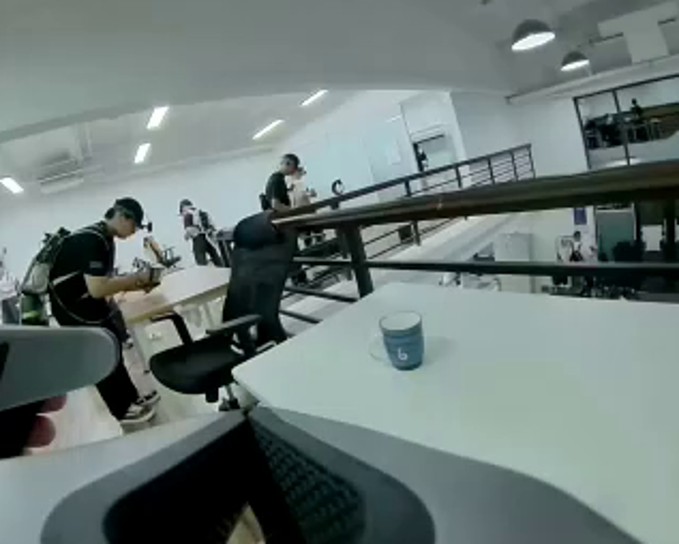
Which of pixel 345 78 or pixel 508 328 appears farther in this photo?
pixel 345 78

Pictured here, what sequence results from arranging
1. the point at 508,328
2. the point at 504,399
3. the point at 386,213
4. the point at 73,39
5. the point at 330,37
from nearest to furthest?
the point at 504,399 < the point at 508,328 < the point at 386,213 < the point at 73,39 < the point at 330,37

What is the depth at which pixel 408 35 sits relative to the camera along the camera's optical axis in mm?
3632

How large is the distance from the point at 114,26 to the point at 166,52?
0.448m

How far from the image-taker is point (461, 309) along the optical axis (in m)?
0.800

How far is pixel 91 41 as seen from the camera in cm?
153.6

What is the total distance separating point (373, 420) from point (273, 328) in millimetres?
1028

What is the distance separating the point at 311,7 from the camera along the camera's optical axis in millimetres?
2681

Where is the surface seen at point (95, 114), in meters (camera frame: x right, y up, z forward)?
(-1.701, 1.154, 1.731)

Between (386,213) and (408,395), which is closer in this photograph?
(408,395)

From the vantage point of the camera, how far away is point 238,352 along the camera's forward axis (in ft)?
4.144

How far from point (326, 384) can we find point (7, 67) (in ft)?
8.967

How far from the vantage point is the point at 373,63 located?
339.0 cm

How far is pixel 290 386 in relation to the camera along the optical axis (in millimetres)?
632

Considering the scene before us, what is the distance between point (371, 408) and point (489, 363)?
0.227 meters

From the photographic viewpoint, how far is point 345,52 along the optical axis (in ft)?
10.130

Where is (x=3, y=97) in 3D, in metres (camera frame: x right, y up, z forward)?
(-2.148, 1.180, 1.220)
